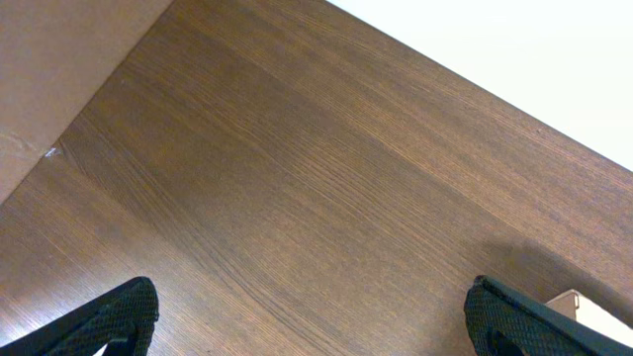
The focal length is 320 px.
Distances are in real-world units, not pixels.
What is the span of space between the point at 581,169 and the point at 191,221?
0.529 meters

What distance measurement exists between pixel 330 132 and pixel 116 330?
0.398 meters

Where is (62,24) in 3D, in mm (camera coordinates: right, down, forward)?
(-322, -196, 401)

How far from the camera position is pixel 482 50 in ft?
1.341

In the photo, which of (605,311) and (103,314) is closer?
(103,314)

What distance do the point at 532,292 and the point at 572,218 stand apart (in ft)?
0.362

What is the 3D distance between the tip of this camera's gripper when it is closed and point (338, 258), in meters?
0.332

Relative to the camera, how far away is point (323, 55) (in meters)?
0.480

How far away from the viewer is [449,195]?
427mm

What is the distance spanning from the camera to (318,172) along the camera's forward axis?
444 millimetres

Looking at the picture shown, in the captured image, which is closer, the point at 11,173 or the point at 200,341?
the point at 200,341

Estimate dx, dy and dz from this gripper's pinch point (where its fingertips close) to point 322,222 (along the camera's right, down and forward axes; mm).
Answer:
(8, 24, 334)

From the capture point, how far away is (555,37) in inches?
13.09

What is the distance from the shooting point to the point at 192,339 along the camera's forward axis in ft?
1.344

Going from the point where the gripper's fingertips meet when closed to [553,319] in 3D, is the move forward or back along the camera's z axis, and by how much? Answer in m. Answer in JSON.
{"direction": "back", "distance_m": 0.030}

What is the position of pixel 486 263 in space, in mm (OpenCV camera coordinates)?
(214, 108, 406)

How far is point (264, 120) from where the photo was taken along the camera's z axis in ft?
1.524

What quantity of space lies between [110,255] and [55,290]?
0.086 meters

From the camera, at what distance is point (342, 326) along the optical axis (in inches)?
15.81

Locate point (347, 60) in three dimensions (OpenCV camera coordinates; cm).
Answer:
(4.4, -17.5, 47.6)

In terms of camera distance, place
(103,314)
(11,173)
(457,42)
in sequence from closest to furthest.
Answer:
(103,314), (457,42), (11,173)

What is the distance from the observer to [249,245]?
429 mm

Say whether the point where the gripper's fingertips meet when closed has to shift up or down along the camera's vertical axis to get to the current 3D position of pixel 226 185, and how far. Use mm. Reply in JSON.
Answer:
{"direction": "up", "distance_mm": 25}

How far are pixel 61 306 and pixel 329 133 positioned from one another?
0.434m

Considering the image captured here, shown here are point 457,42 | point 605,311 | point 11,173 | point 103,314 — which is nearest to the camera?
point 103,314

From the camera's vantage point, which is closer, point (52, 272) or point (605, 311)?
point (605, 311)

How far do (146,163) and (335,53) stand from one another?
320 millimetres
